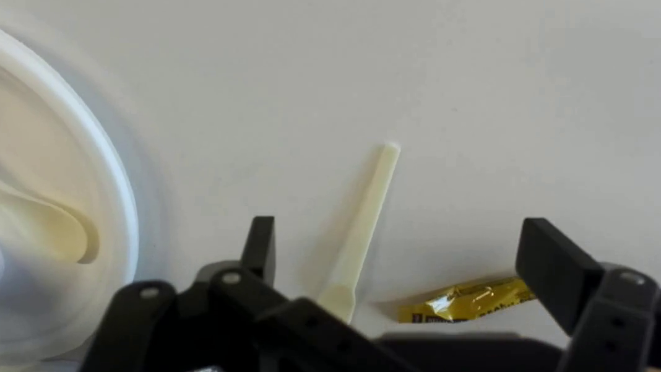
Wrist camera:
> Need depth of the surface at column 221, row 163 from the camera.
10.1in.
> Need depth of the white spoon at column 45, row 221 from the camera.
10.4in.
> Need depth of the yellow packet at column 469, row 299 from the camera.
11.0in.
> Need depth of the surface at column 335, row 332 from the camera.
3.5in.
